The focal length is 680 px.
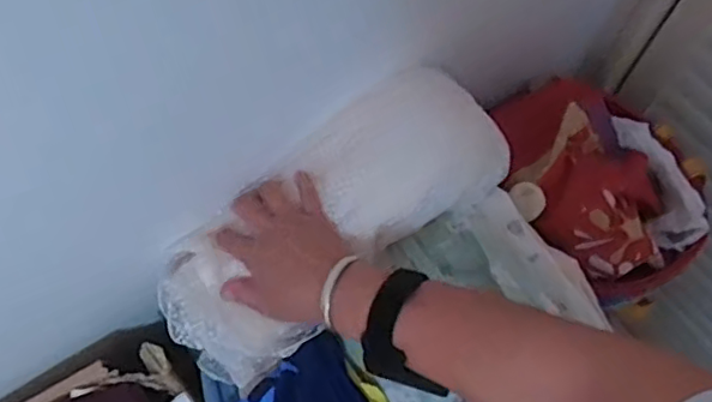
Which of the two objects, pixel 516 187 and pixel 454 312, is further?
pixel 516 187

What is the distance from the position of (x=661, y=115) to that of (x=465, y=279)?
1.802 feet

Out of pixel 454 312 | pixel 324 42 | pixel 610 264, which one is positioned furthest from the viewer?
pixel 324 42

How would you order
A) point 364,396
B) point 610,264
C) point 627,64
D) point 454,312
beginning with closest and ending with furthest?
1. point 454,312
2. point 364,396
3. point 610,264
4. point 627,64

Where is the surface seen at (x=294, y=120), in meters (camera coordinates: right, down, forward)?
(-0.094, -0.123, 1.041)

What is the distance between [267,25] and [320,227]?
0.56 m

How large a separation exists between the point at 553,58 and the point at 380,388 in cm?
56.2

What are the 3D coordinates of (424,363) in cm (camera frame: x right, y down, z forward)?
(4.5, 10.6, 45.0)

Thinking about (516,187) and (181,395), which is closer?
(181,395)

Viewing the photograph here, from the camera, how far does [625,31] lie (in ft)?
2.78

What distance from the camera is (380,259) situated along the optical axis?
0.59 metres

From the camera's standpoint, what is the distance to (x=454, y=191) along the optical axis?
0.61 meters

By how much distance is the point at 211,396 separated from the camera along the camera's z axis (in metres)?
0.59

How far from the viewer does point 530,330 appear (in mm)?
424

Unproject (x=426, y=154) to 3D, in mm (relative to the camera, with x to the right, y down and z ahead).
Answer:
(65, -43, 632)

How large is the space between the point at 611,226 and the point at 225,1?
2.110 feet

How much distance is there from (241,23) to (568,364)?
2.540 ft

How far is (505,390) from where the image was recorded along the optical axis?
1.366 ft

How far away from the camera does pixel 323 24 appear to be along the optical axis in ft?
3.32

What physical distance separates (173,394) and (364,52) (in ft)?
1.90

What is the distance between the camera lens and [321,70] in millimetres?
1023

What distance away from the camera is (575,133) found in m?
0.70

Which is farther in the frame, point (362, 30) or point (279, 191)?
point (362, 30)
